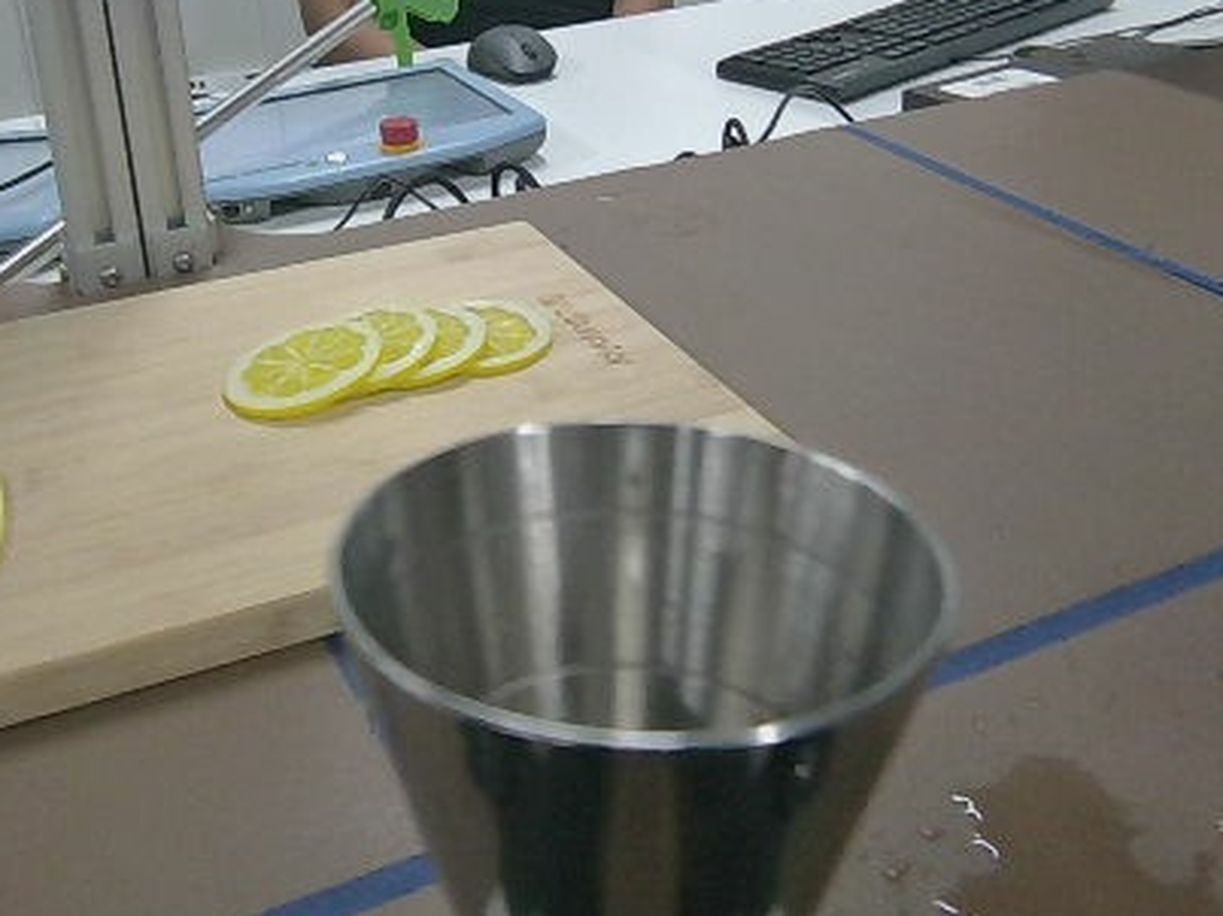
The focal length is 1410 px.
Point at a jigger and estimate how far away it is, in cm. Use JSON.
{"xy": [647, 644], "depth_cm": 14.0}
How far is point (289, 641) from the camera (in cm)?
40.2
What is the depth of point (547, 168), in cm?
108.0
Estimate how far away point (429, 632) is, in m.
0.134
